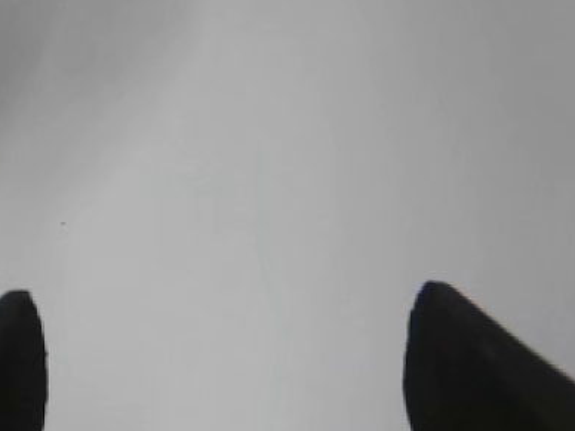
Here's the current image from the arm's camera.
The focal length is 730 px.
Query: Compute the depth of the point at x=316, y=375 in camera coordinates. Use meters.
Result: Approximately 0.357 m.
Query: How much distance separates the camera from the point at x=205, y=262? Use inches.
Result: Approximately 14.6 in.
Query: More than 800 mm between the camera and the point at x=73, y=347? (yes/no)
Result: No.
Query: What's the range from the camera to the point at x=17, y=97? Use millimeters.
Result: Approximately 398 mm.
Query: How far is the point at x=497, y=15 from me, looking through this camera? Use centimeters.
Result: Approximately 46.7 cm.
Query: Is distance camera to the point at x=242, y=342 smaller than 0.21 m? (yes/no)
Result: No.
